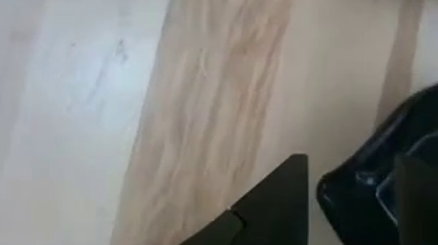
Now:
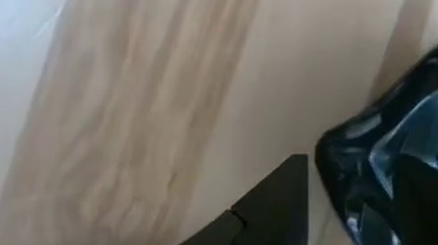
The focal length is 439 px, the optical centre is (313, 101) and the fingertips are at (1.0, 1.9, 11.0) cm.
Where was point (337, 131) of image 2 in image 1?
[338, 173]
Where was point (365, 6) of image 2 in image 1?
[356, 73]
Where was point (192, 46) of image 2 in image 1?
[227, 125]
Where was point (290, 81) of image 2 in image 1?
[303, 140]
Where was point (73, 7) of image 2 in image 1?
[148, 110]
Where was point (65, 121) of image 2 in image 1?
[148, 186]
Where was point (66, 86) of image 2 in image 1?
[147, 162]
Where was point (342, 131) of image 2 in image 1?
[343, 173]
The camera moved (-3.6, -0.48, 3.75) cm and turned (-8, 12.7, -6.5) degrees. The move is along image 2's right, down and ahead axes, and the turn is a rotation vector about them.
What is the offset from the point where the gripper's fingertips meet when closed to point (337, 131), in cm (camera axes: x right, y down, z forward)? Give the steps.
Match in image 1: (338, 173)
Lens distortion: small
With the camera's turn undone = (338, 173) rotated by (8, -12.7, 6.5) degrees = (235, 108)
Shift in x = 235 - 337 = -102 px
Pixels from centre = 235 - 313 = -78 px
Depth = (focal length * move right - pixels from centre * move ahead) / shift = (439 * (-3.6) - (-78) * 3.75) / (-102) = (-1580.4 - (-292.5)) / (-102) = -1287.9 / (-102) = 12.6 cm
Right of the camera = (x - centre x) * depth / focal length = (337 - 313) * 12.6 / 439 = 0.7 cm
Down from the camera = (y - centre y) * depth / focal length = (131 - 101) * 12.6 / 439 = 0.9 cm
Offset = (right, down, depth) - fingertips = (0.7, 0.9, 12.6) - (1.0, 1.9, 11.0) = (-0.3, -1.0, 1.6) cm
Would the fingertips close on that exact spot? no
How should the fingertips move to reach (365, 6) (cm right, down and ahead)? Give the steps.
Match in image 1: (356, 73)
Lens distortion: small
With the camera's turn undone = (356, 73) rotated by (8, -12.7, 6.5) degrees = (265, 10)
Shift in x = 265 - 365 = -100 px
Pixels from centre = 265 - 313 = -48 px
Depth = (focal length * move right - pixels from centre * move ahead) / shift = (439 * (-3.6) - (-48) * 3.75) / (-100) = (-1580.4 - (-180)) / (-100) = -1400.4 / (-100) = 14.0 cm
Right of the camera = (x - centre x) * depth / focal length = (365 - 313) * 14.0 / 439 = 1.7 cm
Down from the camera = (y - centre y) * depth / focal length = (6 - 101) * 14.0 / 439 = -3.0 cm
Offset = (right, down, depth) - fingertips = (1.7, -3.0, 14.0) - (1.0, 1.9, 11.0) = (0.7, -4.9, 3.0) cm
Would the fingertips close on that exact spot? no
